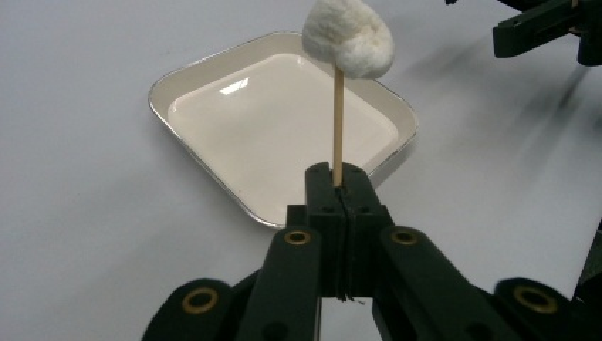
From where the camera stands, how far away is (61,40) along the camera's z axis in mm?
250

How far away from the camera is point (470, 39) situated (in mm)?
349

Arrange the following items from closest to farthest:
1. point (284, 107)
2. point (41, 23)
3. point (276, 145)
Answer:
1. point (276, 145)
2. point (284, 107)
3. point (41, 23)

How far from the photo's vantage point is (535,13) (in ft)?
0.61

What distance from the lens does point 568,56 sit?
0.35 metres

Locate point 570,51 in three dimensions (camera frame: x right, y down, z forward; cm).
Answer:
(31.8, -14.1, 36.2)

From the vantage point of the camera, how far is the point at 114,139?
0.20 meters

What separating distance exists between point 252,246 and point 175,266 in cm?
4.1

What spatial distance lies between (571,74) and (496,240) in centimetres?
26.3

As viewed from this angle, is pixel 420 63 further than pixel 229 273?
Yes

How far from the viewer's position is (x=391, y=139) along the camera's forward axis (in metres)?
0.23

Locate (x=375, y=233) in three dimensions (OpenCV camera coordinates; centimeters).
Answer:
(1.9, 1.6, 7.7)

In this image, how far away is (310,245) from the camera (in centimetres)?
6.9

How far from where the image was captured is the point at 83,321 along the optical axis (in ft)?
0.46

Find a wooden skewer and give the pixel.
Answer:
(338, 121)

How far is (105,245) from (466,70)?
0.34m

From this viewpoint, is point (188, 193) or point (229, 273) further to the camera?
point (188, 193)

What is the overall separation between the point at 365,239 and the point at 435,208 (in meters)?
0.15
